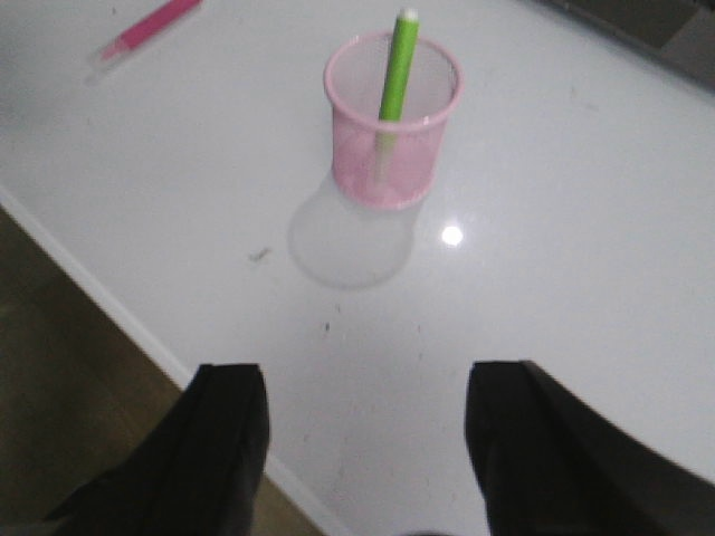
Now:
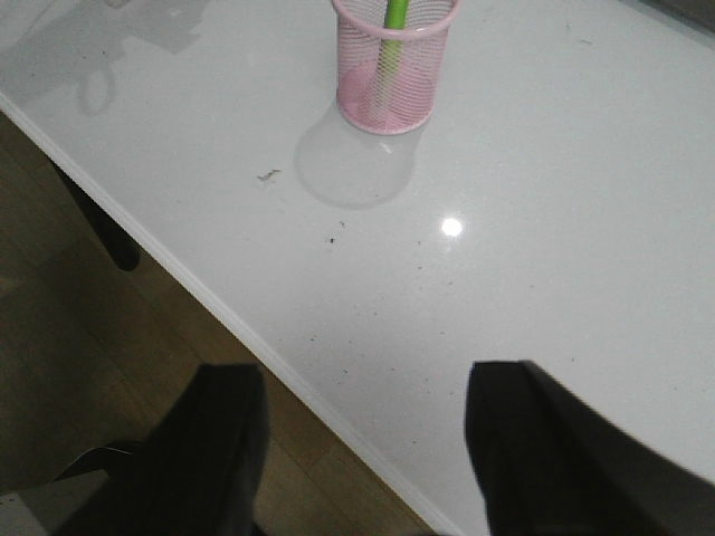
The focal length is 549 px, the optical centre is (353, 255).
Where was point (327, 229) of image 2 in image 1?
[322, 312]
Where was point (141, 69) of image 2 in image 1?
[130, 135]
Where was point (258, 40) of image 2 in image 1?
[252, 102]
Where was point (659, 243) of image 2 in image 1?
[667, 331]
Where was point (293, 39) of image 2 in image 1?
[288, 101]
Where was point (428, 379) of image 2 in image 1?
[426, 486]
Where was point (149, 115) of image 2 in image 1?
[138, 186]
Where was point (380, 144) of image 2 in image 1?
[378, 218]
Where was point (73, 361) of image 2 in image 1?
[67, 388]
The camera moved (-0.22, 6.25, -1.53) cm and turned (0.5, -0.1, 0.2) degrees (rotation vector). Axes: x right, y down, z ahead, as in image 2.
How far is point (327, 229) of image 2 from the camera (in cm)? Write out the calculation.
In image 1: (322, 312)
Lens distortion: small
With the camera's turn undone = (322, 312) rotated by (-0.5, 0.1, -0.2) degrees = (323, 317)
Shift in y = 317 - 229 = 88 px
Pixels from centre = 317 - 255 = 62 px
Depth = (focal length · move down - pixels from centre · move ahead) / shift = (549 · 6.25 - 62 · (-1.53)) / 88 = (3431.25 - (-94.86)) / 88 = 3526.11 / 88 = 40.1 cm
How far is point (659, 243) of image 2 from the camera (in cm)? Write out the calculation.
In image 1: (667, 331)
Lens distortion: small
With the camera's turn undone = (667, 331) rotated by (-0.5, 0.1, -0.2) degrees = (669, 335)
Shift in y = 335 - 243 = 92 px
Pixels from centre = 335 - 255 = 80 px
Depth = (focal length · move down - pixels from centre · move ahead) / shift = (549 · 6.25 - 80 · (-1.53)) / 92 = (3431.25 - (-122.4)) / 92 = 3553.65 / 92 = 38.6 cm
